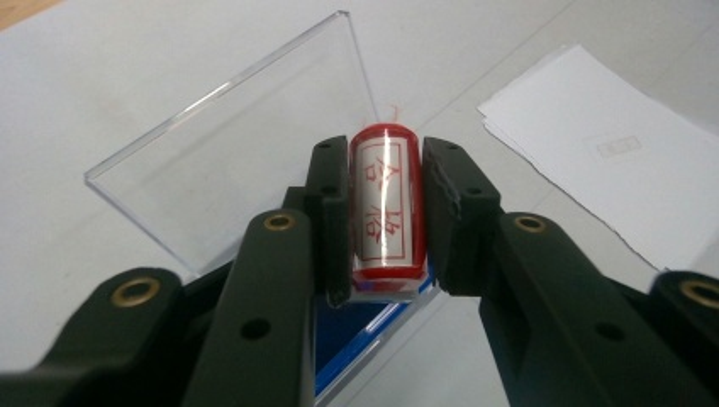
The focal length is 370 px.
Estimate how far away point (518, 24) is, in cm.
29.8
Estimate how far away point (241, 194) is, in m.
0.239
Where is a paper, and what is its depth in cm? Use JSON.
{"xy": [619, 151], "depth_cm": 24.9}
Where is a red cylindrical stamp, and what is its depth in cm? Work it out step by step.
Position in the image: (385, 167)
Edge pixels: (383, 124), (391, 276)
Apparent span = √((391 − 383)² + (276 − 124)²) = 152 px
True span ≈ 4.4 cm
Depth = focal length × true span / apparent span = 370 × 4.4 / 152 = 10.7 cm
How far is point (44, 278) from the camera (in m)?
0.217
